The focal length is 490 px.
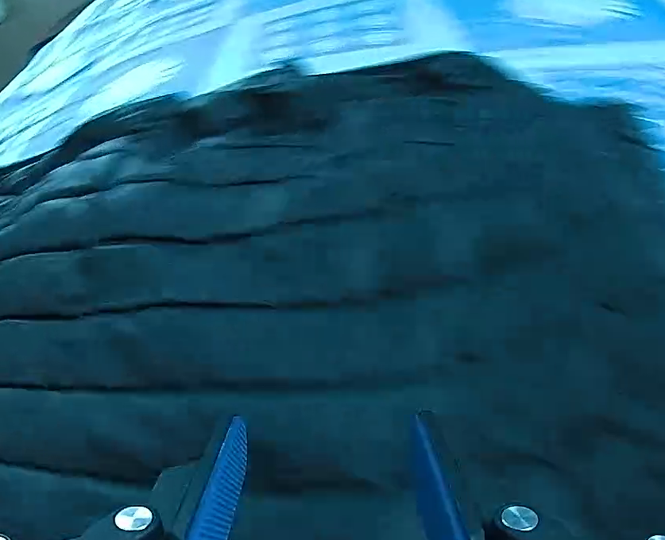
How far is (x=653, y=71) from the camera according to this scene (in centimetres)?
30.2

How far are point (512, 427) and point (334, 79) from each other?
0.759 ft

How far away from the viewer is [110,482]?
0.160 m

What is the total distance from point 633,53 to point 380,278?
0.323 m

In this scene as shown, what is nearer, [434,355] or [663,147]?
[434,355]

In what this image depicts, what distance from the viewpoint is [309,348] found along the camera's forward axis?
18.1 cm

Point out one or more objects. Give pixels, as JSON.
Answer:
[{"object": "jacket", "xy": [296, 301]}]

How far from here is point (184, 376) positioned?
0.600ft

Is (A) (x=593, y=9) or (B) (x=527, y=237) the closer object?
(B) (x=527, y=237)

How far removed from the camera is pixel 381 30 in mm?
433

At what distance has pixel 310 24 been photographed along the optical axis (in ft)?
1.590

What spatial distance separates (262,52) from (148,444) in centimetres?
41.4

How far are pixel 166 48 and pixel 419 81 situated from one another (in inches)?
17.06

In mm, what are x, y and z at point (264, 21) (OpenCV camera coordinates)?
(-80, -300, 531)

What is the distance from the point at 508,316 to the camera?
0.573 ft

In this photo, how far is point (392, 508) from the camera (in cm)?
14.2

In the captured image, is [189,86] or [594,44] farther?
[189,86]

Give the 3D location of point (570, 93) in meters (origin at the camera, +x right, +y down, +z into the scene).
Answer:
(0.169, -0.129, 0.304)
